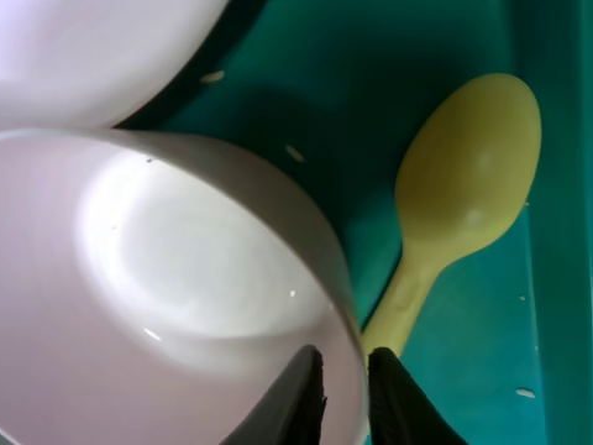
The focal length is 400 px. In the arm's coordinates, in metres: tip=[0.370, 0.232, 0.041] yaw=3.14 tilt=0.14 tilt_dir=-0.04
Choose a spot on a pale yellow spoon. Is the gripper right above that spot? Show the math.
Pale yellow spoon: at (461, 203)
Spot straight below the gripper: (360, 279)
Offset right in the picture ≈ 0.027 m
Offset up in the picture ≈ 0.031 m
Picture right, in the arm's axes = (cos(yaw), sin(yaw)) = (cos(3.14), sin(3.14)) = (-1.000, 0.002)
Picture up, in the arm's axes = (-sin(yaw), cos(yaw)) = (-0.002, -1.000)
Move = offset right × picture right + offset up × picture up = 0.027 × (-1.000, 0.002) + 0.031 × (-0.002, -1.000) = (-0.027, -0.031) m
Target = tip + move = (0.370, 0.232) + (-0.027, -0.031) = (0.343, 0.201) m
Distance to move = √((-0.027)² + (-0.031)²) = 0.041 m
Lined up (within 0.02 m)? 0.041 ≥ 0.02, so no
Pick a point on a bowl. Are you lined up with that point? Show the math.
Bowl: at (137, 272)
Spot straight below the gripper: (360, 279)
Offset right in the picture ≈ -0.073 m
Offset up in the picture ≈ 0.001 m
Picture right, in the arm's axes = (cos(yaw), sin(yaw)) = (cos(3.14), sin(3.14)) = (-1.000, 0.002)
Picture up, in the arm's axes = (-sin(yaw), cos(yaw)) = (-0.002, -1.000)
Move = offset right × picture right + offset up × picture up = -0.073 × (-1.000, 0.002) + 0.001 × (-0.002, -1.000) = (0.073, -0.001) m
Target = tip + move = (0.370, 0.232) + (0.073, -0.001) = (0.443, 0.231) m
Distance to move = √(0.073² + (-0.001)²) = 0.073 m
Lined up (within 0.02 m)? 0.073 ≥ 0.02, so no
